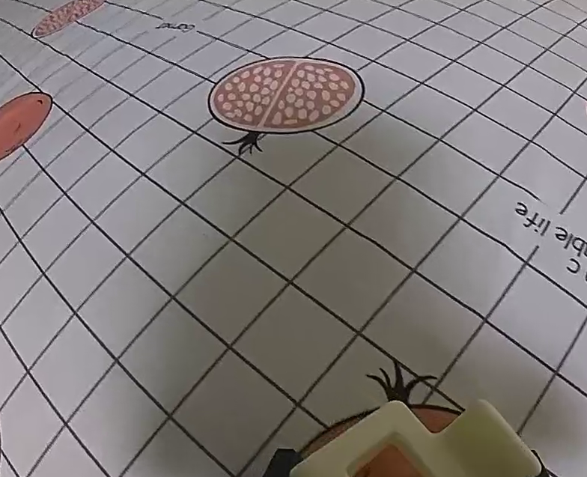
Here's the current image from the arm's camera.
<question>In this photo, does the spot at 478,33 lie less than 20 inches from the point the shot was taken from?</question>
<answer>yes</answer>
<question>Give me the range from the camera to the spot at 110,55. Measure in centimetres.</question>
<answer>26.3 centimetres</answer>
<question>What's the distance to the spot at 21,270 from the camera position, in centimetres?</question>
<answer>17.7 centimetres</answer>
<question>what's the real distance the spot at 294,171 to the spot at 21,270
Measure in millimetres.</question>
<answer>125 millimetres</answer>
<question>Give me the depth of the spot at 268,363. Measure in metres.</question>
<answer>0.139 metres</answer>
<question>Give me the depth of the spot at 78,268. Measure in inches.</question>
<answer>6.7 inches</answer>
